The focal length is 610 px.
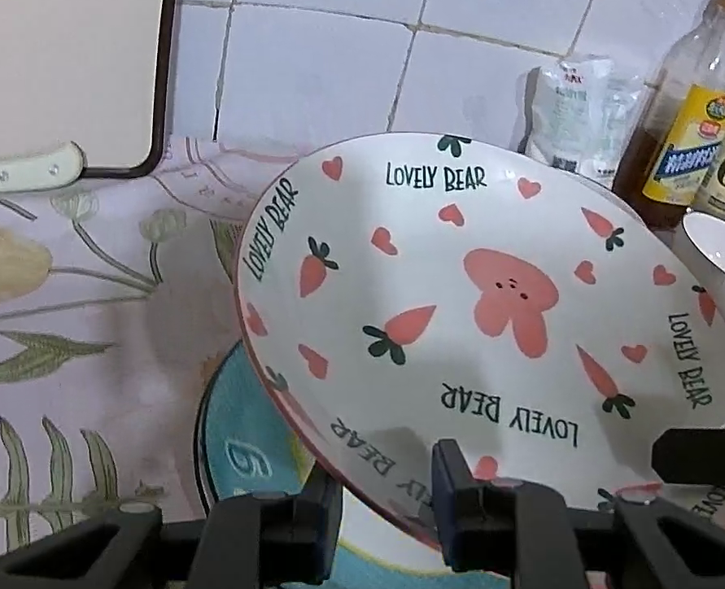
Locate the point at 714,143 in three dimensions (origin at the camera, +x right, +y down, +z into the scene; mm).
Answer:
(346, -154, 518)

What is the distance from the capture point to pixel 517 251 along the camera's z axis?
0.254 metres

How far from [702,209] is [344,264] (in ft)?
1.767

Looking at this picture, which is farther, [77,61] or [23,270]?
[77,61]

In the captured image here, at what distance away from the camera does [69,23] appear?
36.0 centimetres

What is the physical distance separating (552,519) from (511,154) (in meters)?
0.207

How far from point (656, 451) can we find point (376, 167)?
0.152 metres

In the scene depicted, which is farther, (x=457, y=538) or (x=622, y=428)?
(x=622, y=428)

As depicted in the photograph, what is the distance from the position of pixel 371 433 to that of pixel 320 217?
0.274ft

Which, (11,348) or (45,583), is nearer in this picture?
(45,583)

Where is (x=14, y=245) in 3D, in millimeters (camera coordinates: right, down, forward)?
(-228, -34, 351)

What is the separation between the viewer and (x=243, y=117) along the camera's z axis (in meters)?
0.491

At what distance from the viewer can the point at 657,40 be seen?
0.501 metres

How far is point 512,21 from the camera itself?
0.474 meters

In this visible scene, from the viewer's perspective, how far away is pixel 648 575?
0.069 m

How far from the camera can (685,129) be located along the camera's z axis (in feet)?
1.647

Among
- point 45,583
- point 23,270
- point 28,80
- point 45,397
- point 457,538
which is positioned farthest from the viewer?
point 28,80

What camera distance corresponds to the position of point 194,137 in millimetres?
491

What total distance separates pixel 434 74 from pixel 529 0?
0.351ft

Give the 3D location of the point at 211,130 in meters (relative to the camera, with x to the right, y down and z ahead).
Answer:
(-0.127, -0.139, 0.492)

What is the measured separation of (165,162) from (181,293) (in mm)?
150

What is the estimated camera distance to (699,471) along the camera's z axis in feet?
0.592

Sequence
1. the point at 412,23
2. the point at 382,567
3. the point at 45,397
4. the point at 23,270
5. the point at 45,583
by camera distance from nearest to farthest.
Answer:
the point at 45,583 < the point at 382,567 < the point at 45,397 < the point at 23,270 < the point at 412,23
